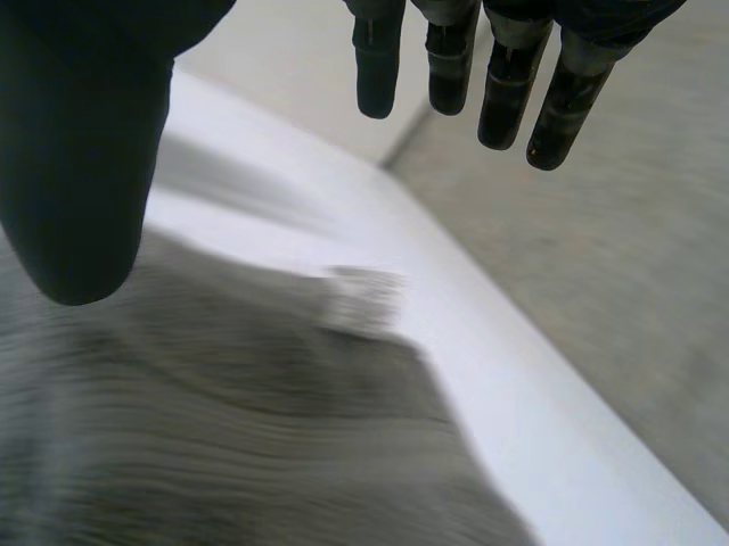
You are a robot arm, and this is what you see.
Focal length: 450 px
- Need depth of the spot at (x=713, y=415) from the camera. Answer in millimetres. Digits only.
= 490
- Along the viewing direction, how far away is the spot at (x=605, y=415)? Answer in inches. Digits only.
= 20.8
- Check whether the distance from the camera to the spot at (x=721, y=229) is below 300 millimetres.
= Nope.
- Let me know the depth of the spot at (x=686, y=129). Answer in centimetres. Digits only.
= 55.5
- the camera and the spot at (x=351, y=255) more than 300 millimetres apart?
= Yep.
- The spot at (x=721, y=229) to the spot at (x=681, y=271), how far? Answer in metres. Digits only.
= 0.062
